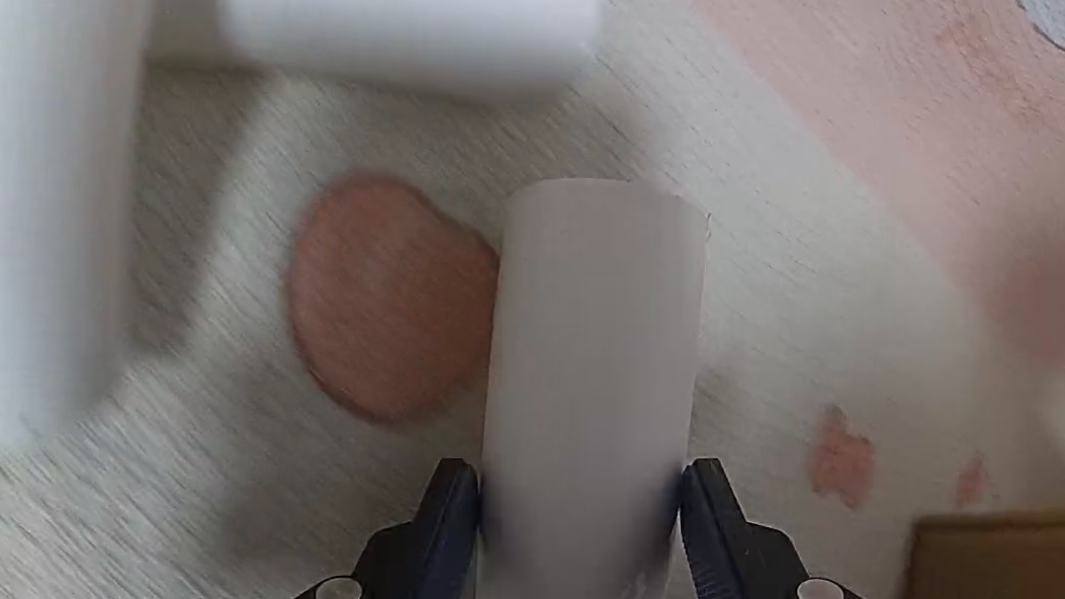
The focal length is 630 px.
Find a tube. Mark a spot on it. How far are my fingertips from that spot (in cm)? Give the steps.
Where the fingertips would meet: at (590, 480), depth ≈ 13.1 cm
Tube: at (592, 414), depth ≈ 11.3 cm
Forward = object depth − fingertip depth = 11.3 − 13.1 = -1.8 cm
Right of the fingertips ≈ 0.0 cm
Down from the fingertips ≈ -1.7 cm
Total distance = √(forward² + right² + down²) = √((-1.8)² + 0.0² + (-1.7)²) = 2.5 cm
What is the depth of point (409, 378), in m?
0.135
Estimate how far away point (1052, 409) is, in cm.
47.1
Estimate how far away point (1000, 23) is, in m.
0.263
